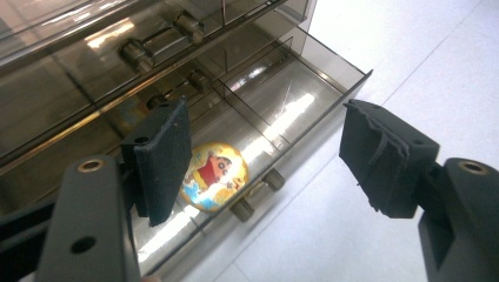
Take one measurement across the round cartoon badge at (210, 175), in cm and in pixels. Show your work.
True span ≈ 4.4 cm
Edges: (186, 200), (236, 150)
Span in pixels = √((236 − 186)² + (200 − 150)²) = 71 px
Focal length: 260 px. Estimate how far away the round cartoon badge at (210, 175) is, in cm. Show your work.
Distance = focal length × true span / span in pixels = 260 × 4.4 / 71 = 16.1 cm
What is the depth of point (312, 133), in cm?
18.5
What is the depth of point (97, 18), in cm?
8.5
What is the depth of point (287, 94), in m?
0.199
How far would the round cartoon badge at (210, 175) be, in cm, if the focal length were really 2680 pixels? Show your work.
Distance = focal length × true span / span in pixels = 2680 × 4.4 / 71 = 166.1 cm
